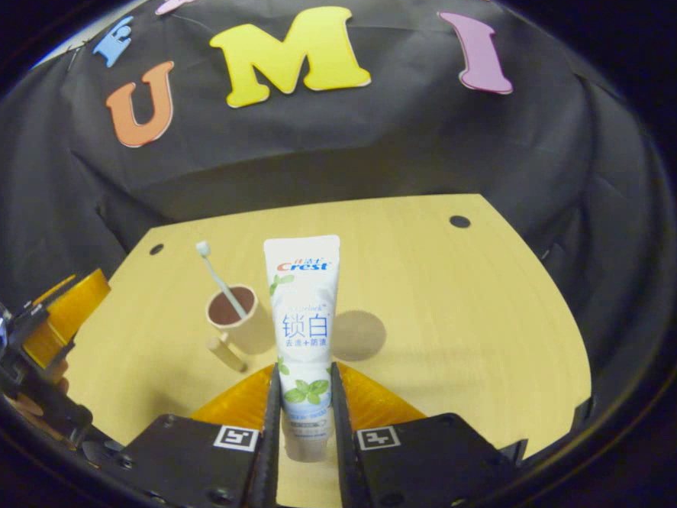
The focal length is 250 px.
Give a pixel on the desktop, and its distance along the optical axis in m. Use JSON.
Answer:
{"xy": [469, 297], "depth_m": 0.377}

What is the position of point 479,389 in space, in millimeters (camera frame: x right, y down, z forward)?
(204, 208, 248)

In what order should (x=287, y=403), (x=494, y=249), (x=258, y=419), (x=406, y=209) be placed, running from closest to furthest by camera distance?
1. (x=258, y=419)
2. (x=287, y=403)
3. (x=494, y=249)
4. (x=406, y=209)

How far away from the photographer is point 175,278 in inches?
19.72

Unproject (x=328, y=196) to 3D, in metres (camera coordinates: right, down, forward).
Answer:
(-0.026, -0.183, 0.672)

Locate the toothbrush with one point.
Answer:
(217, 276)

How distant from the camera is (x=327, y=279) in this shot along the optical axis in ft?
0.401

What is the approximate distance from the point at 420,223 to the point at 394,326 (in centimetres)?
31.2

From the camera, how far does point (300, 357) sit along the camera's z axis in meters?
0.109

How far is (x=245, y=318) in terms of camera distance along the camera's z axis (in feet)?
0.967

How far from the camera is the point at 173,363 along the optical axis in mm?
319

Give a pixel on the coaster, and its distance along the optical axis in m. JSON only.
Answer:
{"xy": [361, 335], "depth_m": 0.353}

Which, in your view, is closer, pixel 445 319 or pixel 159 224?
pixel 445 319

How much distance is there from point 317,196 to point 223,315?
464mm

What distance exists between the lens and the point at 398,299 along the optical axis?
401 mm

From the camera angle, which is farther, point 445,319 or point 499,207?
point 499,207

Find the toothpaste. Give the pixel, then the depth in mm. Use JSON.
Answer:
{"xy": [301, 312], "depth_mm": 113}

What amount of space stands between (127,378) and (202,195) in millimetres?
633

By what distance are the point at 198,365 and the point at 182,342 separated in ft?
0.235

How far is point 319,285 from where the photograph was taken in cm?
12.0

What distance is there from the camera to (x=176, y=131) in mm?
526

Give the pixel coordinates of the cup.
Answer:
[235,321]
